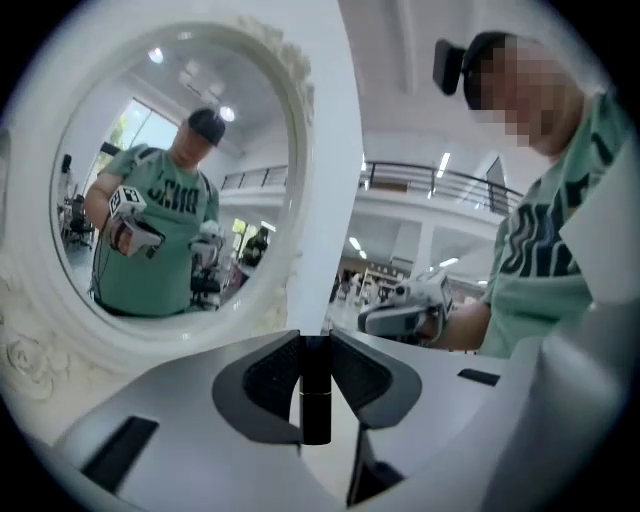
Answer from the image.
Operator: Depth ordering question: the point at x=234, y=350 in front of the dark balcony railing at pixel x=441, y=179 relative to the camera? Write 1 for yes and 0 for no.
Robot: 1
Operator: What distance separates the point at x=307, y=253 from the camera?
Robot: It's about 50.4 centimeters away.
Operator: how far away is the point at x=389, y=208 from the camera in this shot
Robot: About 267.0 centimeters from the camera.
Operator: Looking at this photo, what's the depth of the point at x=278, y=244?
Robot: The camera is 39.5 centimeters from the point at x=278, y=244.
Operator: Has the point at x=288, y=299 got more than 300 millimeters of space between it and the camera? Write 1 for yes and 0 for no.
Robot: 1
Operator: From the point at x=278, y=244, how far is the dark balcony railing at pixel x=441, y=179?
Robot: It's about 416.4 centimeters.
